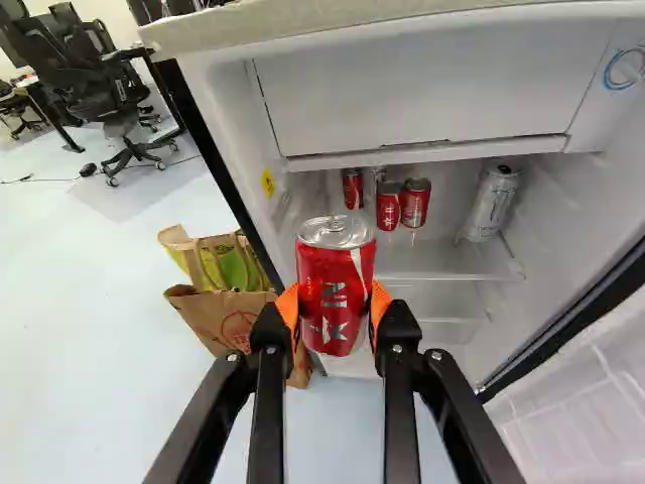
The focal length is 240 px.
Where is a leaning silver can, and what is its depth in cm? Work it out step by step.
Pixel: (493, 202)
Edges: (476, 242), (507, 165)
Size in the image = √((507 - 476)² + (242 - 165)²) = 83 px
Actual size ≈ 15.5 cm
Depth = focal length · actual size / size in the image = 240 · 15.5 / 83 = 44.8 cm
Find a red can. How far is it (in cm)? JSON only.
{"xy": [388, 211], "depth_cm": 51.7}
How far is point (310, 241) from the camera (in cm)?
16.9
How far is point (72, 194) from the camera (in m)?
1.971
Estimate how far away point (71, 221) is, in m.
1.652
